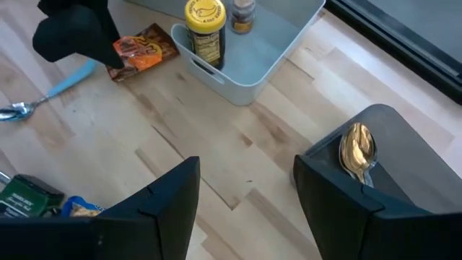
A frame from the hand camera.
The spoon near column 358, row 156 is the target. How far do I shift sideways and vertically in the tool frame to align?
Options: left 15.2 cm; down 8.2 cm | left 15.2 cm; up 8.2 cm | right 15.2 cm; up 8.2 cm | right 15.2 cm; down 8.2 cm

right 15.2 cm; down 8.2 cm

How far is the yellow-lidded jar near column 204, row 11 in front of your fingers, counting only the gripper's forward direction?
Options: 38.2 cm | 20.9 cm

20.9 cm

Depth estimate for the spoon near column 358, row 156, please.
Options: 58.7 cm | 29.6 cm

29.6 cm

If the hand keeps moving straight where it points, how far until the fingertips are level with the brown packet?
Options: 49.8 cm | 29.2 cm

29.2 cm

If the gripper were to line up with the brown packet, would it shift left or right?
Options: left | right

left

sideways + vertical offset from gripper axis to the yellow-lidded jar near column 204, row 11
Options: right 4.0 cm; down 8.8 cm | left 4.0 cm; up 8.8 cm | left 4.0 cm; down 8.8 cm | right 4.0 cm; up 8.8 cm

left 4.0 cm; up 8.8 cm

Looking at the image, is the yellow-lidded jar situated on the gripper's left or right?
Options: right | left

left

